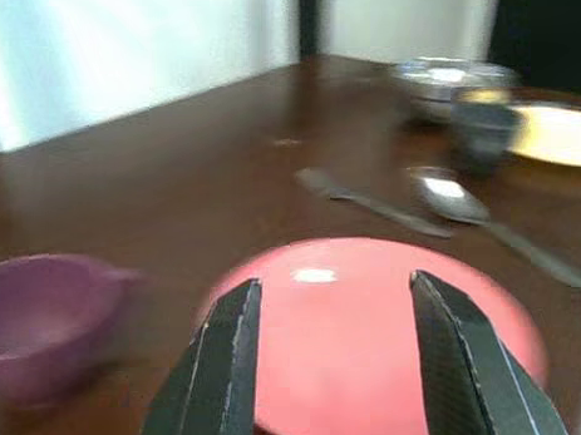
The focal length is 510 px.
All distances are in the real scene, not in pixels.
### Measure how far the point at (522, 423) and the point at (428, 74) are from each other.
roughly 742 mm

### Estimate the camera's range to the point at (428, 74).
Estimated at 748 mm.

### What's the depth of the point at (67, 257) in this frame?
It's 310 mm away.

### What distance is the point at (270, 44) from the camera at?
1056 mm from the camera.

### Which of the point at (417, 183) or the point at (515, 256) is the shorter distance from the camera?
It's the point at (515, 256).

